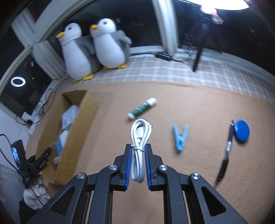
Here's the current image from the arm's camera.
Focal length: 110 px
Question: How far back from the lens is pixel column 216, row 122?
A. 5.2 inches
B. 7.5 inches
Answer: B

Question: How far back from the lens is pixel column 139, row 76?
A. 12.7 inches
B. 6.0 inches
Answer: A

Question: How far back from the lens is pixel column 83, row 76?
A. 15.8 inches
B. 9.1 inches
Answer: A

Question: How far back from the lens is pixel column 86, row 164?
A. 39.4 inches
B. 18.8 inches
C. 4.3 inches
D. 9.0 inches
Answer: D

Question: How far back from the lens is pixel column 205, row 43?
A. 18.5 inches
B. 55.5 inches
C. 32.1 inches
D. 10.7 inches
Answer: D

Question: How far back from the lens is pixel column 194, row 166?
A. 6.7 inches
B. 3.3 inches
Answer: A

